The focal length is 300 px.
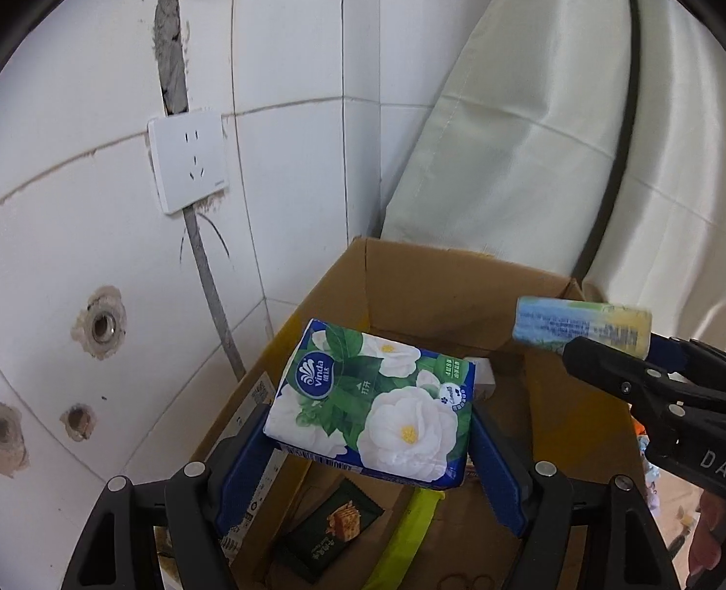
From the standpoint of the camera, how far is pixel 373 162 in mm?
337

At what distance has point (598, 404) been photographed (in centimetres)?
16.2

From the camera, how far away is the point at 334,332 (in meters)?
0.113

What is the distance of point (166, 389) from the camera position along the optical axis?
0.237 metres

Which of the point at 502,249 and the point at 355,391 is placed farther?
the point at 502,249

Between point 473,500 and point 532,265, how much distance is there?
0.833 ft

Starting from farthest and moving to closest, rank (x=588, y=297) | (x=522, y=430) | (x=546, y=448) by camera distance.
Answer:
(x=588, y=297)
(x=522, y=430)
(x=546, y=448)

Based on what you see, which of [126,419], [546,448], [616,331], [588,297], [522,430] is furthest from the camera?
[588,297]

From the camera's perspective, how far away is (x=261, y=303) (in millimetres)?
390

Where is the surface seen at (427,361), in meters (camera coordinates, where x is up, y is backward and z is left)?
(-0.024, -0.108, -0.024)

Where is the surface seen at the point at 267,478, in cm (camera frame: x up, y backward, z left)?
(-12.5, -17.2, 6.8)

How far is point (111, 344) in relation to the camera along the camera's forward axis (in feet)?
0.575

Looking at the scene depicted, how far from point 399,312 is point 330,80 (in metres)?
0.264

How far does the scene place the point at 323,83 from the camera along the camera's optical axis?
0.220 metres

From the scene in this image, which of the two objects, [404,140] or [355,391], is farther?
[404,140]

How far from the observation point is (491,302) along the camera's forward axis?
1.008 feet

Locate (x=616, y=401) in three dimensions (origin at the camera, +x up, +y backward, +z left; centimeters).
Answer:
(-6.8, -14.2, -17.7)

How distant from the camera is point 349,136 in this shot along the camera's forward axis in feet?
0.836

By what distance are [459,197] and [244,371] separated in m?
0.332

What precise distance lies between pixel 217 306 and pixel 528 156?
1.121 ft

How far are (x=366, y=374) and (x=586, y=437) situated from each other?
19.5cm

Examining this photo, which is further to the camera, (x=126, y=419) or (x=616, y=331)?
(x=126, y=419)

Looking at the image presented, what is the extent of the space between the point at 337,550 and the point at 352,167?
0.347 metres
